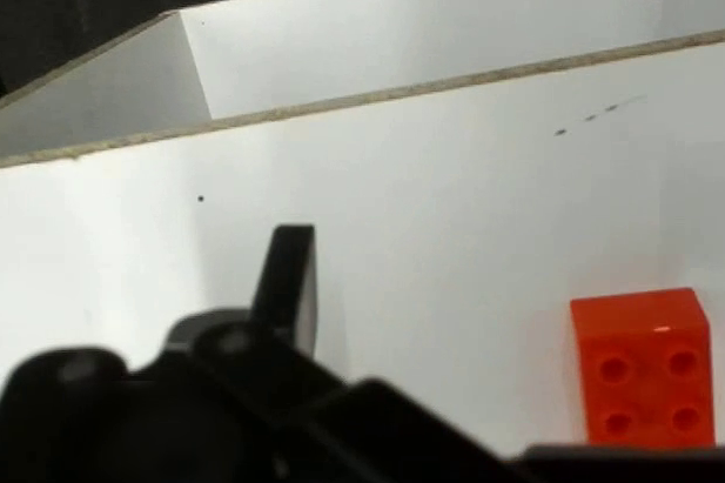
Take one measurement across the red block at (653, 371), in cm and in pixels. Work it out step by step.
Actual size ~ 3.2 cm
Opposite edges: (579, 379), (710, 365)
Size in the image = sqrt((710 - 579)**2 + (379 - 365)**2) = 132 px
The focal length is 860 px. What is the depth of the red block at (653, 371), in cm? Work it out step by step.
Depth = focal length * actual size / size in the image = 860 * 3.2 / 132 = 20.8 cm
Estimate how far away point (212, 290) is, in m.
0.239
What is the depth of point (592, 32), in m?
0.518
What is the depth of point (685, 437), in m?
0.220
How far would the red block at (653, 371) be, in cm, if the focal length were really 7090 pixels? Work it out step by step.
Depth = focal length * actual size / size in the image = 7090 * 3.2 / 132 = 171.9 cm
